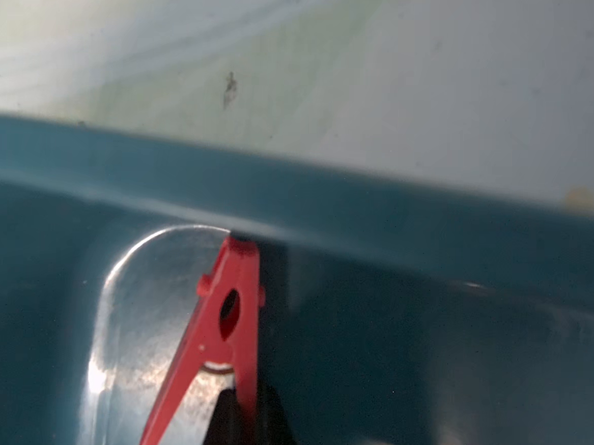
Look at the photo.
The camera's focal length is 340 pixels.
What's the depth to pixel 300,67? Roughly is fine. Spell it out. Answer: Ninety millimetres
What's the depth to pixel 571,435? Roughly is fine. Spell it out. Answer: Ninety-three millimetres
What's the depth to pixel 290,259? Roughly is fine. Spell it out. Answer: Ninety-two millimetres
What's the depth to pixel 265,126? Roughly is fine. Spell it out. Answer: Ninety-three millimetres
